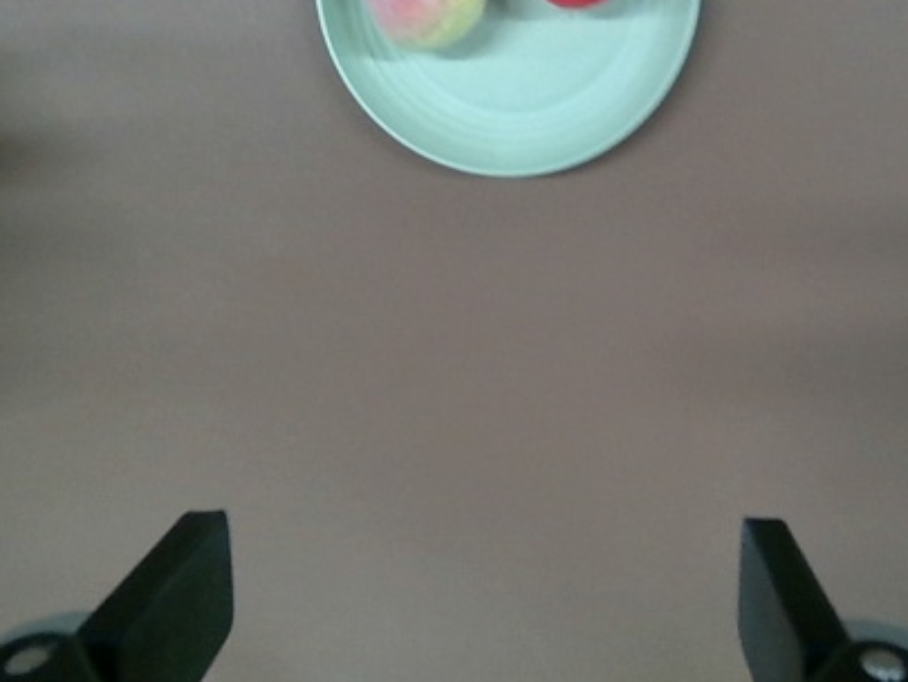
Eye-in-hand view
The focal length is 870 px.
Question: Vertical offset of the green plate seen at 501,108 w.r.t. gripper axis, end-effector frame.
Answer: Estimate: 85mm up.

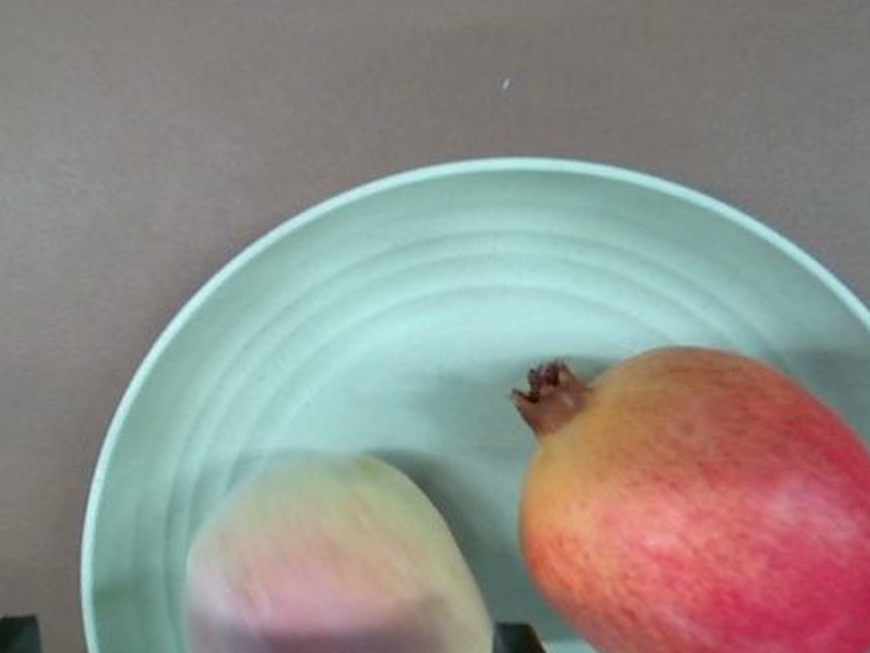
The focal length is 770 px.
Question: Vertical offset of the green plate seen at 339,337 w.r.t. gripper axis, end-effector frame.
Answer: Estimate: 59mm up.

